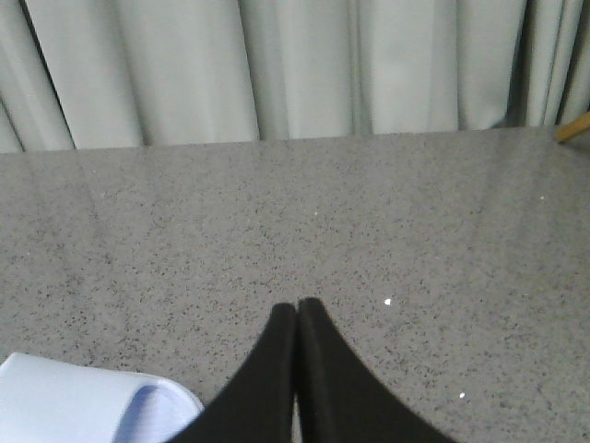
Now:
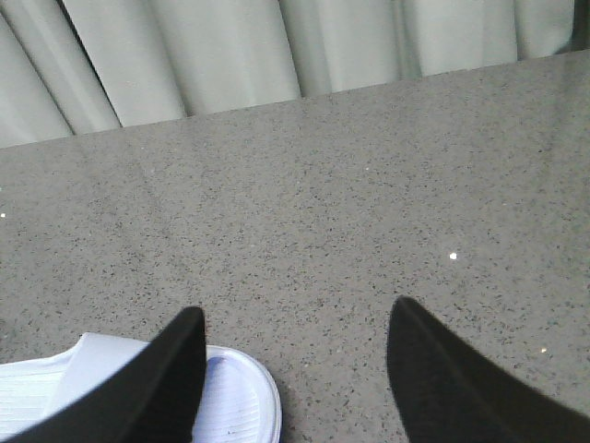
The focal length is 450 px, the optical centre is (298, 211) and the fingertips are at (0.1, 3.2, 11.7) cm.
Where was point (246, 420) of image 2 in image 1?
out of view
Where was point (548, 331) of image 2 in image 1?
[467, 377]
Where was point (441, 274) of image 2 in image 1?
[375, 318]
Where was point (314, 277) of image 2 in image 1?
[256, 312]
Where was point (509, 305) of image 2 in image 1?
[434, 350]
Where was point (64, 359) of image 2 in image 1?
out of view
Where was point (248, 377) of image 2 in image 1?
[180, 408]
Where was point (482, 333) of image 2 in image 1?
[408, 376]
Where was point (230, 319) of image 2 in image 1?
[167, 349]
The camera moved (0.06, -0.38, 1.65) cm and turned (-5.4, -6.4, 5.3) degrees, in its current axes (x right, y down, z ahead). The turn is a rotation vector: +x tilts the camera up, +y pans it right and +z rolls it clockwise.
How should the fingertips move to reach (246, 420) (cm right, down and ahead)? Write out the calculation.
Same point in image 1: out of view, so can't triangulate
Estimated depth ~ 26.1 cm
Right of the camera = (x - centre x) * depth / focal length = (246 - 298) * 26.1 / 450 = -3.0 cm
Down from the camera = (y - centre y) * depth / focal length = (420 - 211) * 26.1 / 450 = 12.1 cm
From the fingertips = (right, down, depth) - fingertips = (-3.0, 12.1, 26.1) - (0.1, 3.2, 11.7) = (-3.1, 8.9, 14.4) cm
Between the fingers? no
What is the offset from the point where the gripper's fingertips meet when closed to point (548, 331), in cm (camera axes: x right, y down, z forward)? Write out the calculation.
Same point in image 1: (467, 377)
Lens distortion: small, but the parallax is too slight for a reliable depth
Estimated depth ~ 29.2 cm
Right of the camera ~ 16.0 cm
Down from the camera ~ 7.7 cm
From the fingertips = (right, down, depth) - fingertips = (16.0, 7.7, 29.2) - (0.1, 3.2, 11.7) = (15.9, 4.5, 17.5) cm
Between the fingers? no
